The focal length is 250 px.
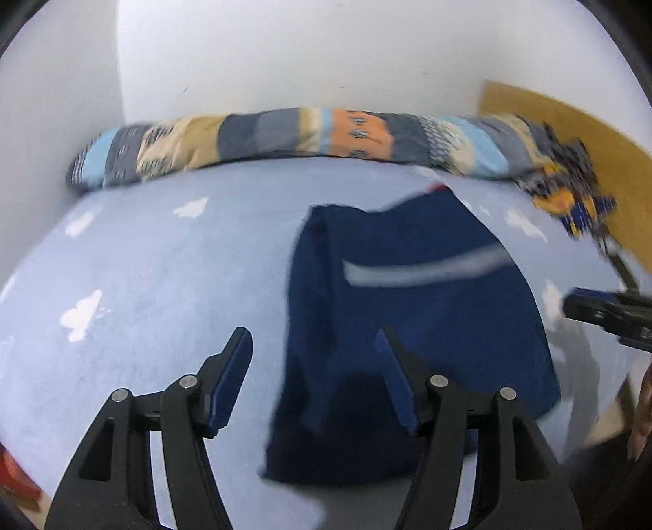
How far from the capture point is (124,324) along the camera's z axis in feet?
0.752

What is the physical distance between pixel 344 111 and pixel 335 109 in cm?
2.6

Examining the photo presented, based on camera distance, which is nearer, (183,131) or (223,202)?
(223,202)

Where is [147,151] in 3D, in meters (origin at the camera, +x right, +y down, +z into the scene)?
(-0.480, -0.332, 0.545)

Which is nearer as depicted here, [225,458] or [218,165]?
[225,458]

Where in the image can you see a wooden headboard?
(571,122)

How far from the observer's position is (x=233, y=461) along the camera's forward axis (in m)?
0.139

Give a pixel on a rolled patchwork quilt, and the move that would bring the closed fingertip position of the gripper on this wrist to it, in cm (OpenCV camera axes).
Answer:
(285, 135), offset (-7.5, -37.6, 45.1)

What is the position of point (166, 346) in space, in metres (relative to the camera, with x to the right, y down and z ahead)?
(-0.151, 0.081, 0.214)

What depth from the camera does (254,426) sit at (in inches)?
6.45

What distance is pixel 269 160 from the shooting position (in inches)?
24.12

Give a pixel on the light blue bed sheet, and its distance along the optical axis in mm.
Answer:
(163, 265), 306 mm

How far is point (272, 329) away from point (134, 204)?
49.5 cm

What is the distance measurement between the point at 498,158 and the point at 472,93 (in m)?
0.771

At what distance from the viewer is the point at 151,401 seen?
0.202ft

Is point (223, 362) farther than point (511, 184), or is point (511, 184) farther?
point (511, 184)

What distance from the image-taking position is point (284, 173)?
542 mm

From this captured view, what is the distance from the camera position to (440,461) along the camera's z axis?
0.130ft

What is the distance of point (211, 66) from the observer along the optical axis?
2.487 feet

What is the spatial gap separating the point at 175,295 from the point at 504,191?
2.655ft
